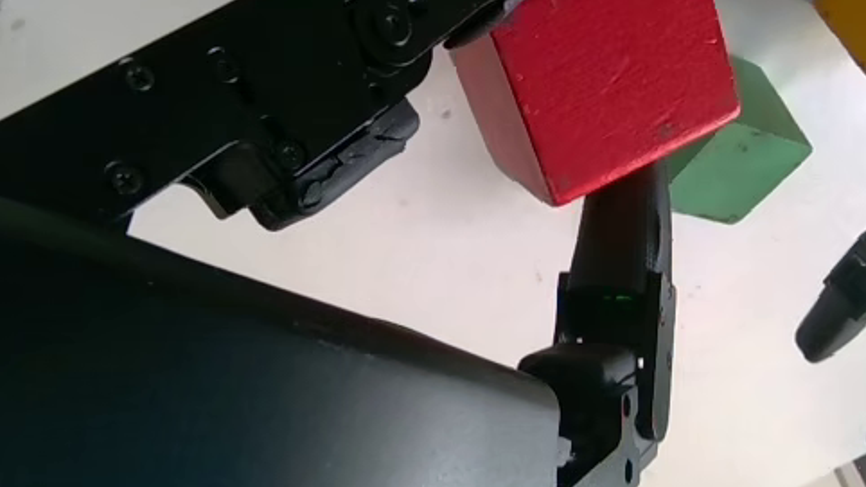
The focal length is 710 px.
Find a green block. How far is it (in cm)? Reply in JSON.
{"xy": [723, 175], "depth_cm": 25.1}
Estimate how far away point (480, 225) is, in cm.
31.3
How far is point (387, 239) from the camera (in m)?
0.309
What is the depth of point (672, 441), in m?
0.532
